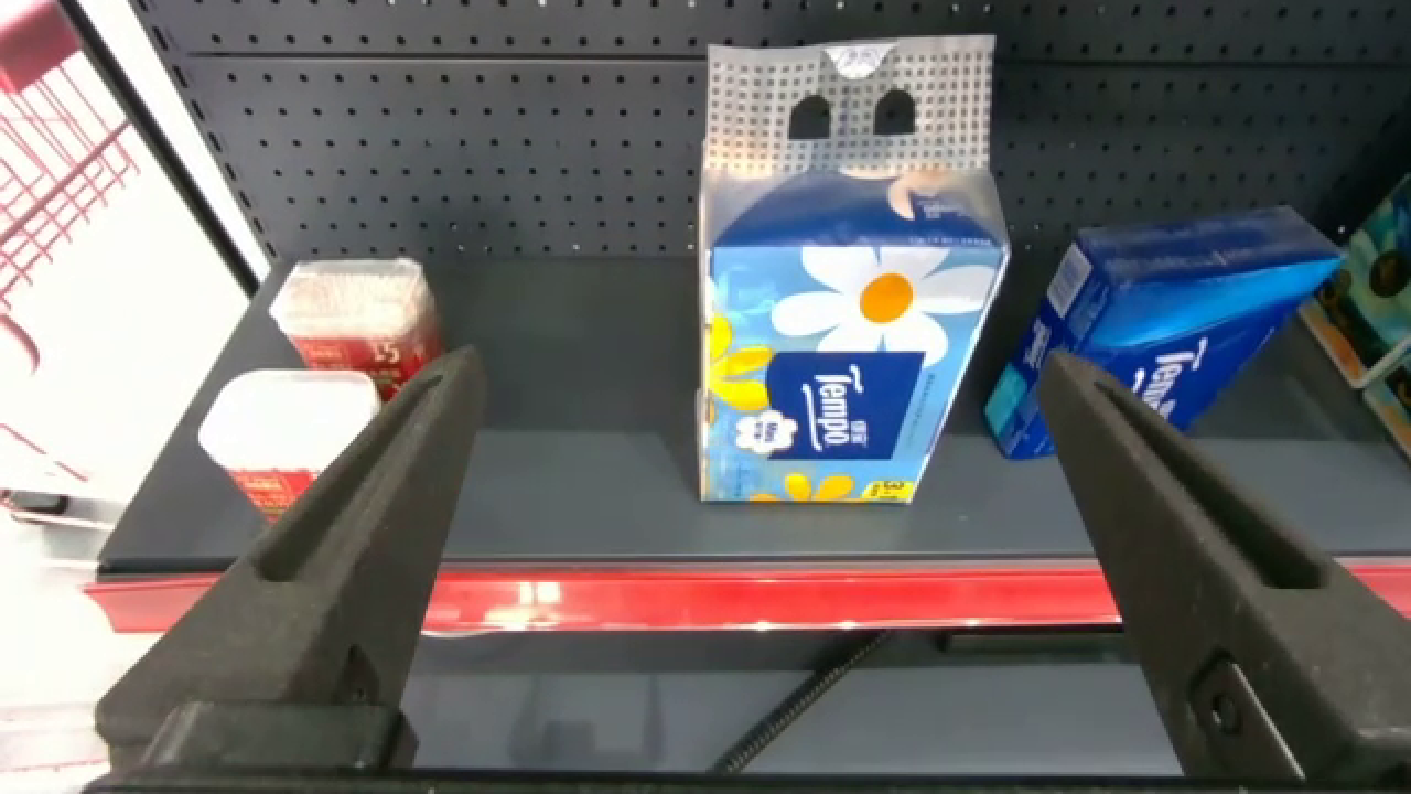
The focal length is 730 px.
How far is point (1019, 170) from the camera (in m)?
0.577
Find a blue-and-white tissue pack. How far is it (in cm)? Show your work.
Location: (854, 243)
Endpoints: (701, 267), (1001, 270)
Size in the image = sqrt((1001 - 701)^2 + (270 - 267)^2) = 300 px
Real size ≈ 13.8 cm
Distance from the camera = focal length * real size / size in the image = 730 * 13.8 / 300 = 33.6 cm
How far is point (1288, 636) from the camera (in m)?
0.071
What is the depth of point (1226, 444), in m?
0.515
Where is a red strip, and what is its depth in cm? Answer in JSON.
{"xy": [953, 596], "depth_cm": 45.4}
